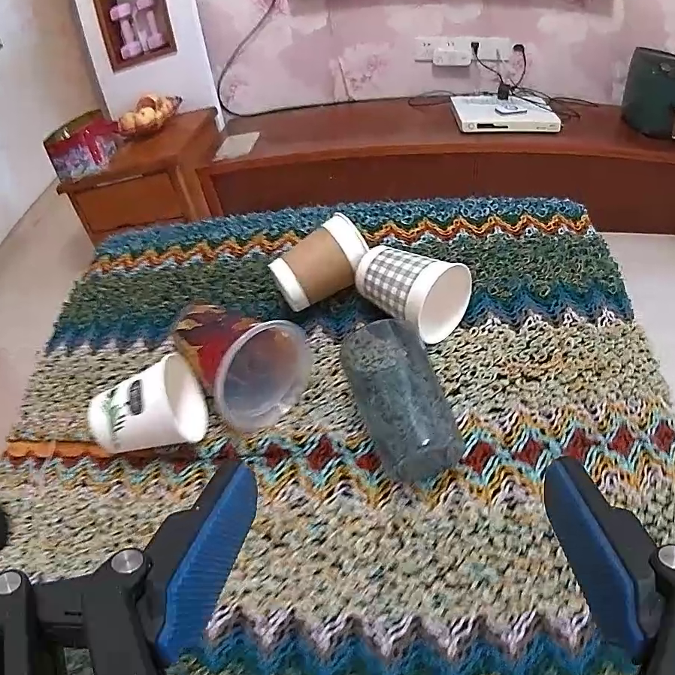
The grey translucent tumbler and the grey checked paper cup at <411, 288>: which of them is farther from the lens?
grey checked paper cup

To grasp the grey translucent tumbler, what opening width is needed? Give it in millimetres. Just the number.
59

What gripper opening do I need for the brown sleeved paper cup at <321, 261>? Give it in millimetres. Just the number.
58

Please, the length of the grey translucent tumbler? Give it in millimetres. Just the number.
124

In this picture, how far from the camera is the brown sleeved paper cup at <321, 261>? Give it in millimetres. Just the number.
406

Work out how far the grey checked paper cup at <411, 288> is from the brown sleeved paper cup at <321, 261>. Give it in millimetres. Just the number.
93

